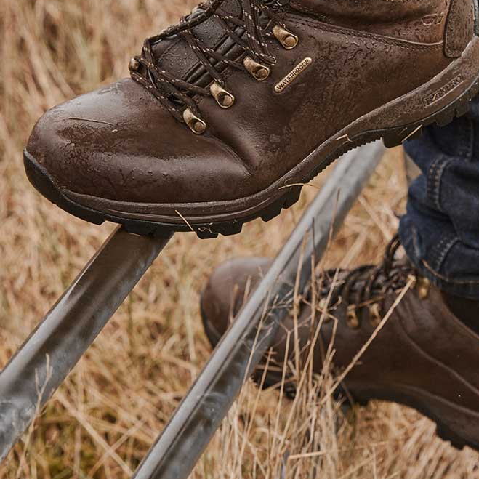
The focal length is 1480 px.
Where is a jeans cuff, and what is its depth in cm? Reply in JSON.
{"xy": [471, 281], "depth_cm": 112.3}
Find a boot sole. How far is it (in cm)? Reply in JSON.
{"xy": [288, 186], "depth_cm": 91.1}
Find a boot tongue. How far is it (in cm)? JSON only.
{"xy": [212, 26], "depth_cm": 89.6}
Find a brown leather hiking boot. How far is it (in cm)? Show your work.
Position in the image: (261, 93)
Edges: (35, 184), (475, 6)
Apparent size = √((475 - 35)² + (184 - 6)²) = 475 px
True size ≈ 28.7 cm
Distance = focal length · true size / apparent size = 1480 · 28.7 / 475 = 89.4 cm
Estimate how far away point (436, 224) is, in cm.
112.4
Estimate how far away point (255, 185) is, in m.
0.90
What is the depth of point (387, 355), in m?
1.20
